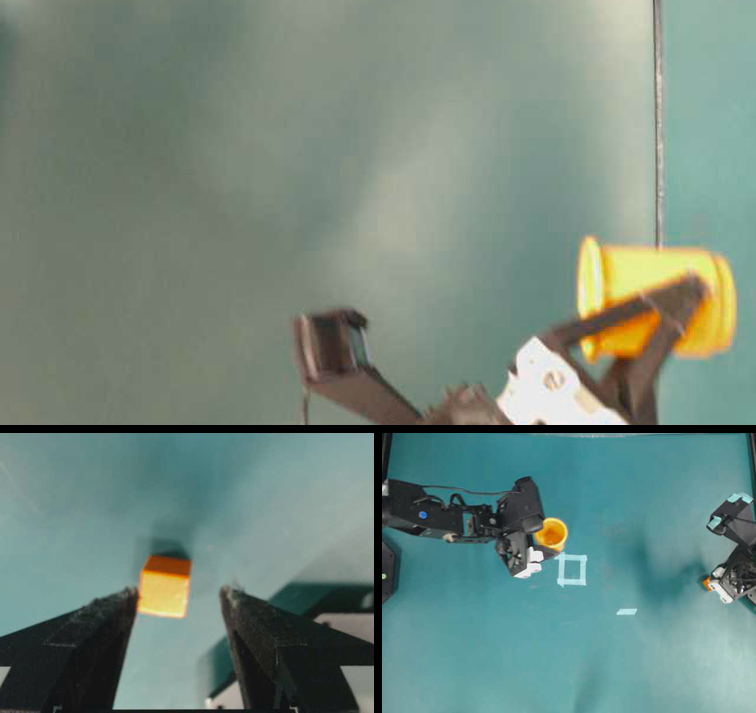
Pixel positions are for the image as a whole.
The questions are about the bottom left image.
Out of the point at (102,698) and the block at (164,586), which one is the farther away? Of the two, the point at (102,698) and the block at (164,586), the farther is the block at (164,586).
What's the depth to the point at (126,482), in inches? The point at (126,482) lies at roughly 8.3 in from the camera.
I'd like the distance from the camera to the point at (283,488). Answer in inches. Relative to the camera, the point at (283,488) sits at a depth of 8.2 in.
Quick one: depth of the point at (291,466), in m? Along the camera's viewing axis, the point at (291,466) is 0.203 m out.
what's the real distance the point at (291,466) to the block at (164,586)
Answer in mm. The distance separating the point at (291,466) and the block at (164,586) is roughly 93 mm.
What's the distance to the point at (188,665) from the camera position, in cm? Along the camera's viewing axis, the point at (188,665) is 25.7 cm out.
